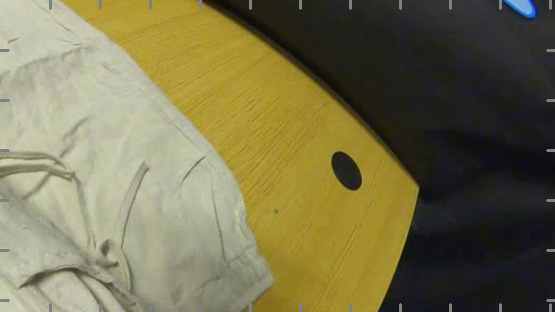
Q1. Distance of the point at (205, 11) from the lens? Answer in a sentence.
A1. It's roughly 445 millimeters from the lens.

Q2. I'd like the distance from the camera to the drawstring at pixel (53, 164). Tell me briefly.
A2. Approximately 213 millimeters.

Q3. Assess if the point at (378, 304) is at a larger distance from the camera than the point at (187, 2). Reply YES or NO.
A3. NO

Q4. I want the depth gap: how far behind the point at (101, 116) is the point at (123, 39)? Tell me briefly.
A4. 70 millimeters more distance.

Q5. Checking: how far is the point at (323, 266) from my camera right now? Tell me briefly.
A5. Maybe 319 millimeters.

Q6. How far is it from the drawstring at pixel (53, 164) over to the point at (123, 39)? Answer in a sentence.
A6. I'd say 198 millimeters.

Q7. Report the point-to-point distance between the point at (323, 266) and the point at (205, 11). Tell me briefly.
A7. Roughly 407 millimeters in a straight line.

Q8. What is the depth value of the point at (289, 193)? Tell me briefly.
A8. Somewhere near 339 millimeters.

